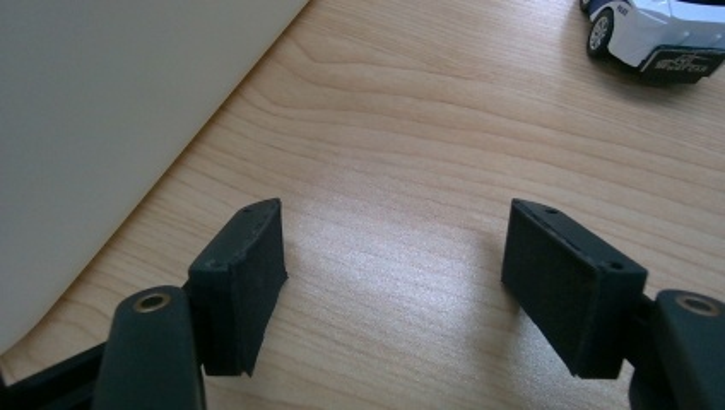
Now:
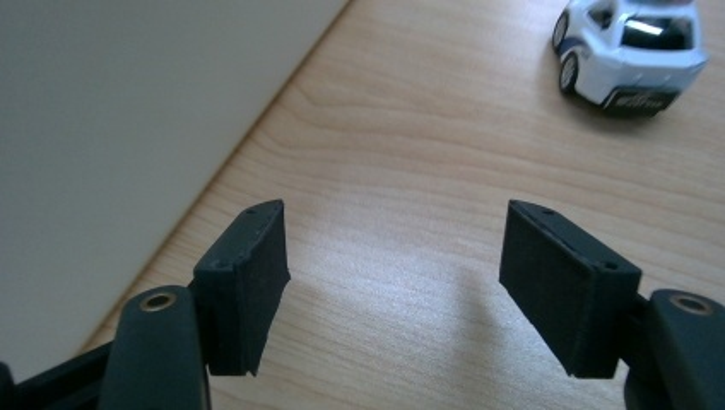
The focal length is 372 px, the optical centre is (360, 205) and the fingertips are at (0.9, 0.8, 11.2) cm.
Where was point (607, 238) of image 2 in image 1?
[638, 218]
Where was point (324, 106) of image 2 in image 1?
[323, 62]
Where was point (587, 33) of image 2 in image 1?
out of view
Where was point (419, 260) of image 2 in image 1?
[427, 235]
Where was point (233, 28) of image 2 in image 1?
out of view
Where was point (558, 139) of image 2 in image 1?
[585, 107]
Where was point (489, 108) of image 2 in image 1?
[509, 71]
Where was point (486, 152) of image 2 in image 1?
[504, 119]
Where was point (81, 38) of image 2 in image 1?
out of view
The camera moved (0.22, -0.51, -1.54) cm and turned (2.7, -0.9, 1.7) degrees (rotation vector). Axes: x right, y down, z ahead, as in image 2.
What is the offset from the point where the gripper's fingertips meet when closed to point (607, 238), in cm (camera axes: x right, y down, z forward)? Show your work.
Same point in image 1: (638, 218)
Lens distortion: small
With the camera's turn undone = (638, 218) rotated by (-2.7, 0.9, -1.7) degrees = (648, 227)
Parallax in x = 648 - 607 = 41 px
Pixels from centre = 648 - 360 = 288 px
Depth = (focal length × move right - pixels from centre × move ahead) / parallax = (372 × 0.22 - 288 × (-1.54)) / 41 = (81.84 - (-443.52)) / 41 = 525.36 / 41 = 12.8 cm
Right of the camera = (x - centre x) × depth / focal length = (607 - 360) × 12.8 / 372 = 8.5 cm
Down from the camera = (y - centre y) × depth / focal length = (238 - 205) × 12.8 / 372 = 1.1 cm
From the fingertips = (right, down, depth) - fingertips = (8.5, 1.1, 12.8) - (0.9, 0.8, 11.2) = (7.6, 0.3, 1.6) cm
Would the fingertips close on that exact spot? no
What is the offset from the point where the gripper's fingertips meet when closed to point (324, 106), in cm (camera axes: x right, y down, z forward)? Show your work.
Same point in image 1: (323, 62)
Lens distortion: small
With the camera's turn undone = (323, 62) rotated by (-2.7, 0.9, -1.7) degrees = (326, 83)
Parallax in y = 83 - 106 = -23 px
Pixels from centre = 83 - 205 = -122 px
Depth = (focal length × move down - pixels from centre × move ahead) / parallax = (372 × (-0.51) - (-122) × (-1.54)) / (-23) = (-189.72 - 187.88) / (-23) = -377.6 / (-23) = 16.4 cm
Right of the camera = (x - centre x) × depth / focal length = (324 - 360) × 16.4 / 372 = -1.6 cm
Down from the camera = (y - centre y) × depth / focal length = (106 - 205) × 16.4 / 372 = -4.4 cm
From the fingertips = (right, down, depth) - fingertips = (-1.6, -4.4, 16.4) - (0.9, 0.8, 11.2) = (-2.5, -5.2, 5.2) cm
Would the fingertips close on that exact spot? no
